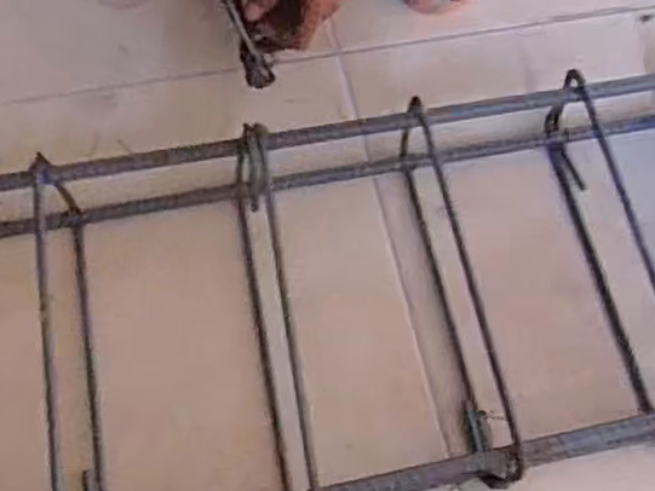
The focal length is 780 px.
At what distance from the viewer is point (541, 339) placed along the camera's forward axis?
0.613 meters

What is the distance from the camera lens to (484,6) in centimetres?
72.7

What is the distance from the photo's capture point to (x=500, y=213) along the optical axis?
64.2cm

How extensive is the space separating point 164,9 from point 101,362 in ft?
1.094

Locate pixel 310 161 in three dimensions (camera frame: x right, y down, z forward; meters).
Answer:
(-0.014, -0.069, 0.657)

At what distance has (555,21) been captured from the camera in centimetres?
73.2

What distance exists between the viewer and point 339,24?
2.321 feet

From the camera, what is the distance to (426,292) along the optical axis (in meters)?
0.614

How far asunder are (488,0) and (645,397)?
379 millimetres

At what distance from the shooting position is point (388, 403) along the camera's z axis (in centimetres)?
58.2

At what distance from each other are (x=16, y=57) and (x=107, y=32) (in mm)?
82

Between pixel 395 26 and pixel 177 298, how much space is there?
31.7cm

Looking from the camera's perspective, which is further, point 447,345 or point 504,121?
point 504,121

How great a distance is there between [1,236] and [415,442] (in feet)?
1.145

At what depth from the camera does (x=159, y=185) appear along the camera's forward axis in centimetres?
61.8

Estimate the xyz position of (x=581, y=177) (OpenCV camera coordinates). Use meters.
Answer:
(0.207, -0.054, 0.643)

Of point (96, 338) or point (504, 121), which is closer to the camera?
point (96, 338)

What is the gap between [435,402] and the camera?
57.6cm

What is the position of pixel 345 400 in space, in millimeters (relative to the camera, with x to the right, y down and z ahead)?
(14, 119, 587)

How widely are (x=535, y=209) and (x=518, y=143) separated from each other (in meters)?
0.058
